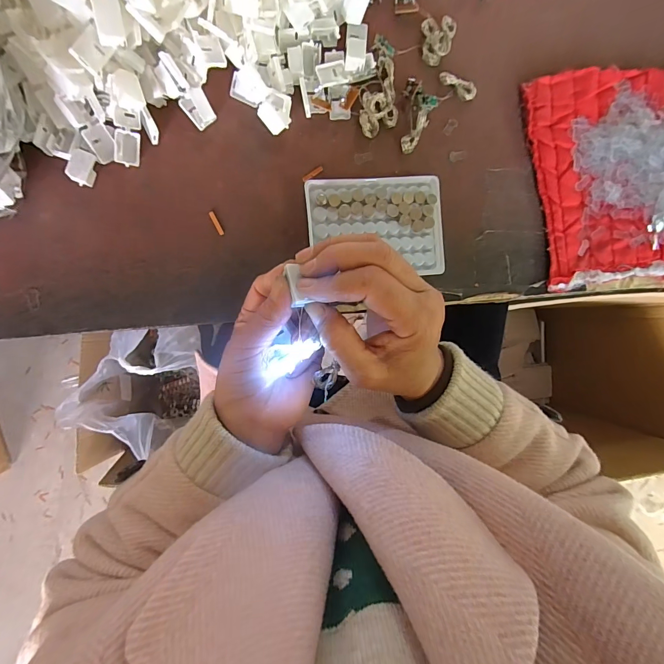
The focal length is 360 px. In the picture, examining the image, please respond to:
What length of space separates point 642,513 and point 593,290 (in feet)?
4.309

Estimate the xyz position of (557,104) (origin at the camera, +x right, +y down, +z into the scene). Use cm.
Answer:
(22.6, -22.8, 36.2)

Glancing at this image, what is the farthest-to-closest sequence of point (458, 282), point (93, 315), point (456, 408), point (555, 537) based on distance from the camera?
1. point (458, 282)
2. point (93, 315)
3. point (456, 408)
4. point (555, 537)

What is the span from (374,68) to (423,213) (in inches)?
5.49

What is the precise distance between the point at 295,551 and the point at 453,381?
0.501 ft

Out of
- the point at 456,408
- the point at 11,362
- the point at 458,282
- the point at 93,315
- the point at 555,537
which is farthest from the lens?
the point at 11,362

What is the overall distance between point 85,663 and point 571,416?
1.170 meters

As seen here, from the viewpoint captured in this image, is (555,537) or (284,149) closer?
(555,537)

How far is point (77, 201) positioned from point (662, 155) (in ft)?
1.868

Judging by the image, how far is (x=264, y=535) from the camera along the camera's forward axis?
0.213m

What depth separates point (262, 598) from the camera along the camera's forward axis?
18.2cm

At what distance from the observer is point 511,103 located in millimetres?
365

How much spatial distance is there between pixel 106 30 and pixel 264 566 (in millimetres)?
359

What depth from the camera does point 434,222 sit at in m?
0.350

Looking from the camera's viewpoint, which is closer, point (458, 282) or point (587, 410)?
point (458, 282)

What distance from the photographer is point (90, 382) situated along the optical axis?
0.670 m

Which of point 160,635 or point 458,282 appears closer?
point 160,635

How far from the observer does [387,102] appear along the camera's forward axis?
1.096 feet

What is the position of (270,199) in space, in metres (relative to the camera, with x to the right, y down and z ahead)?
(-0.057, -0.122, 0.334)

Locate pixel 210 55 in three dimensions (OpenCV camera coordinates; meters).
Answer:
(-0.097, -0.220, 0.288)

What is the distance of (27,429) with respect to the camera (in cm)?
95.9

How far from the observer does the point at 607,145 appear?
36.8 centimetres

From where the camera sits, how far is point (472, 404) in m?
0.271
